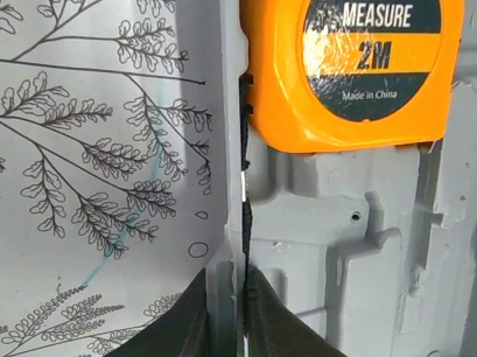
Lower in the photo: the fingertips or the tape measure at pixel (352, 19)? The fingertips are lower in the photo.
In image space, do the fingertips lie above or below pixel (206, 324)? In the image, the fingertips are above pixel (206, 324).
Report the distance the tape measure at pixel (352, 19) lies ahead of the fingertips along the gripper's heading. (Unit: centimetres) Roughly 2.0 cm ahead of the tips.
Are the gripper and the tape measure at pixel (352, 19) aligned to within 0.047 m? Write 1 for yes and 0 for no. 0
